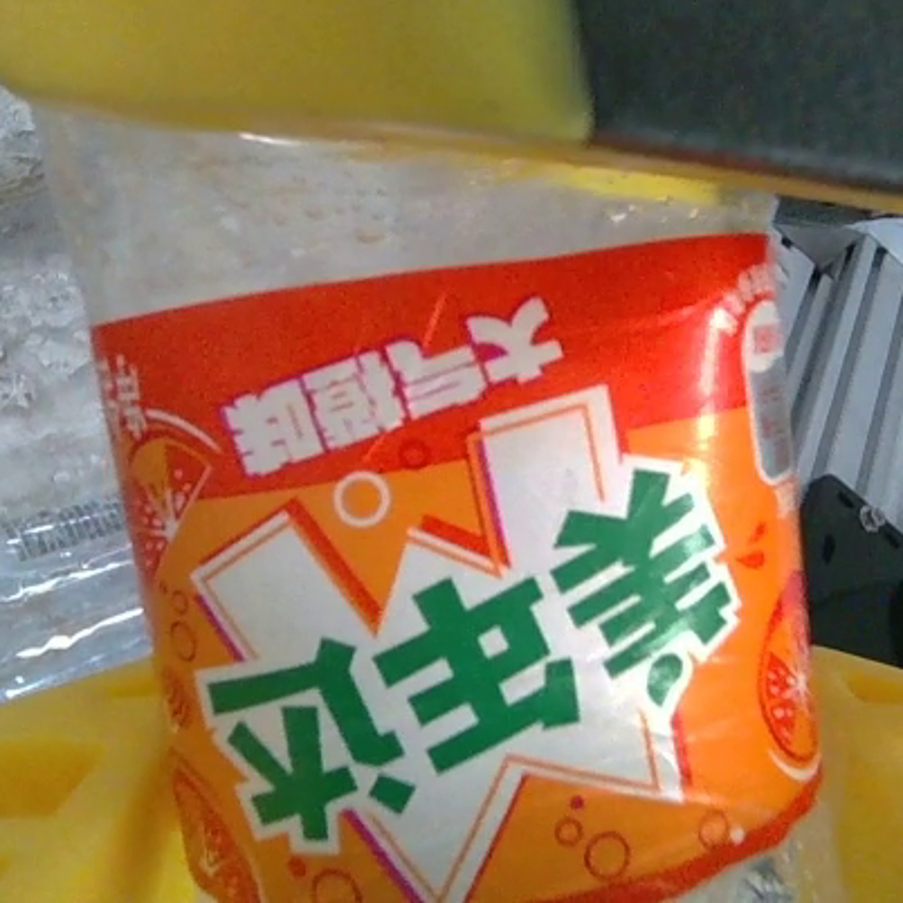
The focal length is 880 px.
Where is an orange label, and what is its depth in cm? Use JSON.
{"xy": [463, 520], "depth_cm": 5.1}
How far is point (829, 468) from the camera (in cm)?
48.4
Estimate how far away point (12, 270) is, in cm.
31.3
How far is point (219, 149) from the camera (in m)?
0.05
